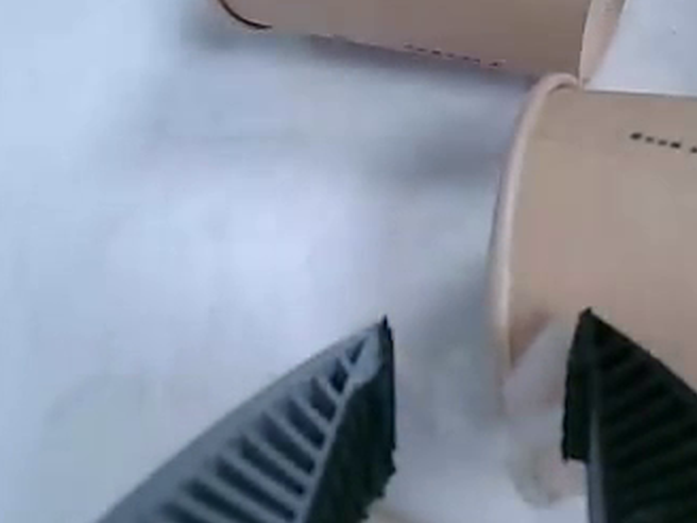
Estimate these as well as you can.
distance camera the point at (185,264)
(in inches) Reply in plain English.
The point at (185,264) appears at a camera distance of 9 in.
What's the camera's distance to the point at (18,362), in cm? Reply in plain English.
Relative to the camera, the point at (18,362) sits at a depth of 23 cm.
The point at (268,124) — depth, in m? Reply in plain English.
Measured from the camera, the point at (268,124) is 0.23 m away.
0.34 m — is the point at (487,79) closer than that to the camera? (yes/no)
Yes
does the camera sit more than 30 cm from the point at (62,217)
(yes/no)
No
